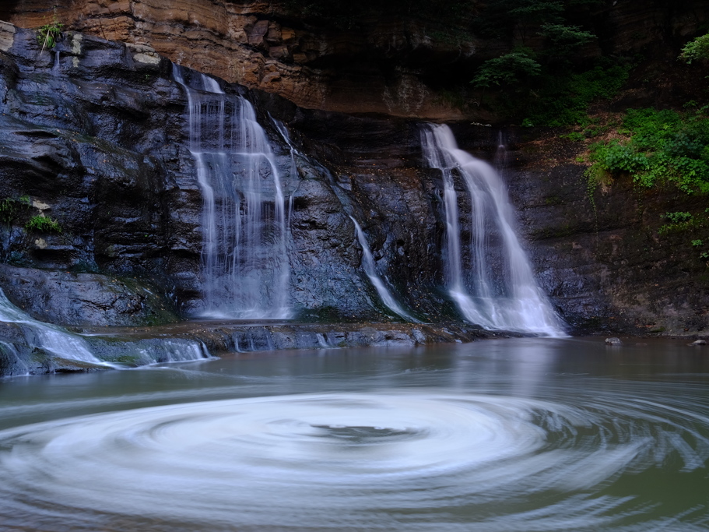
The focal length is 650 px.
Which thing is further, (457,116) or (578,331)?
(457,116)

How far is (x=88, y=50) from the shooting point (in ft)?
44.3

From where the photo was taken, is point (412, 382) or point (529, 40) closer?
point (412, 382)

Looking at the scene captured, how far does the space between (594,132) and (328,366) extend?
14.0 m

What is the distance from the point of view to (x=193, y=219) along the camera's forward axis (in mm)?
12475

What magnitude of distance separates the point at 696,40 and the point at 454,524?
1449cm

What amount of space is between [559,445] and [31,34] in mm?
13583

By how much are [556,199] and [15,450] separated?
588 inches

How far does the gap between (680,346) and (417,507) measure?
391 inches

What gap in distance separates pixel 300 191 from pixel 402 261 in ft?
8.78

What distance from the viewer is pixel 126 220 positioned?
11701mm

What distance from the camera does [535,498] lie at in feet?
7.74

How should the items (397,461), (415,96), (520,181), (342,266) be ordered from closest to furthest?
(397,461), (342,266), (520,181), (415,96)

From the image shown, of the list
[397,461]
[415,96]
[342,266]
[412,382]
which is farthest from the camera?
[415,96]

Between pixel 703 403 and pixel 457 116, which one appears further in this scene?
pixel 457 116

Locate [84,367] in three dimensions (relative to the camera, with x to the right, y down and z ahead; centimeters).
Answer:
(-273, 102, 655)

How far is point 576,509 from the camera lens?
224 cm

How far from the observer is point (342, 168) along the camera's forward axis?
15653mm

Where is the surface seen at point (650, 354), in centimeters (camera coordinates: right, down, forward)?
(408, 122, 906)

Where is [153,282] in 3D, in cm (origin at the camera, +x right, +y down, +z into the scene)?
(-360, 29, 1162)

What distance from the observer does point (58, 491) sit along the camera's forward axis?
2.40 meters

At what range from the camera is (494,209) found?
52.7 ft

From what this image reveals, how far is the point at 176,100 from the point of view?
13753mm
